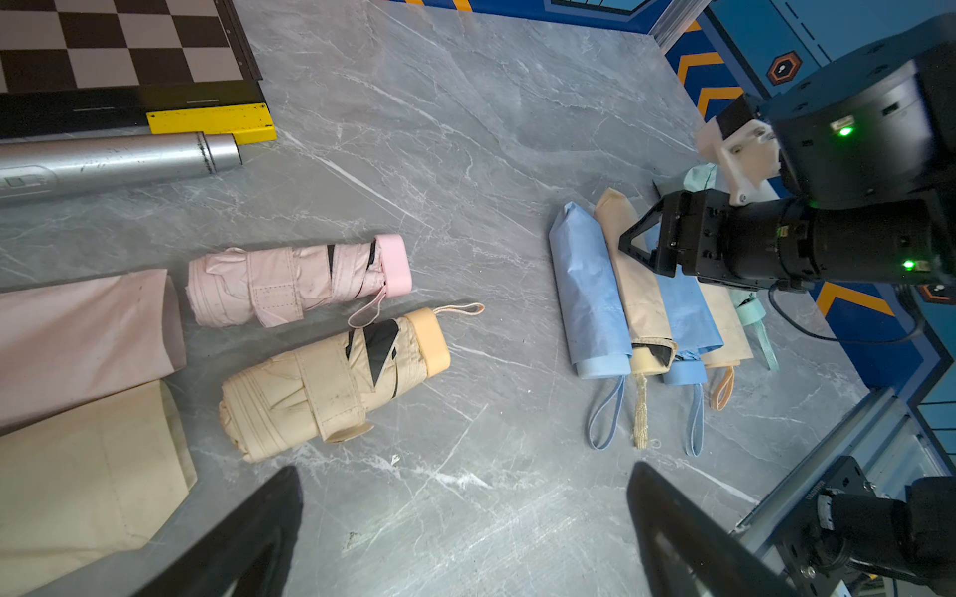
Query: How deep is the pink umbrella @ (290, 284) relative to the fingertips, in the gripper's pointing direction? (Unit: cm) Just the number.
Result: 16.2
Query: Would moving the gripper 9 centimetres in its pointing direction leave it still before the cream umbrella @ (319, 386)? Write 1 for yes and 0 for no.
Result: 1
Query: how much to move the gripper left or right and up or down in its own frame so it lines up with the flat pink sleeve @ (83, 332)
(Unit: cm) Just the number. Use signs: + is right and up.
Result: (-24.2, -2.8)
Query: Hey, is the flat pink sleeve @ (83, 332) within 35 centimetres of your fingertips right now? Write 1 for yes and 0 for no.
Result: 1
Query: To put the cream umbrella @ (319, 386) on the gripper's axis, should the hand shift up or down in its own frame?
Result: down
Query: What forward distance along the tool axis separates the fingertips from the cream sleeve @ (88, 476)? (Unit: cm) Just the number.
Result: 6.2
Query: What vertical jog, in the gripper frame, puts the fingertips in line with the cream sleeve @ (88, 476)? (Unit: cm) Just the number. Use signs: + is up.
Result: -8.3
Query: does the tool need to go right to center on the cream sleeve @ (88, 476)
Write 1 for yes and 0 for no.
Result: 0
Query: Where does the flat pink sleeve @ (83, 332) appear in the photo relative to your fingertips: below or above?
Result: above
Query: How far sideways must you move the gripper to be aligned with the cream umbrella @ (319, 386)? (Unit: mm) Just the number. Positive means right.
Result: -100
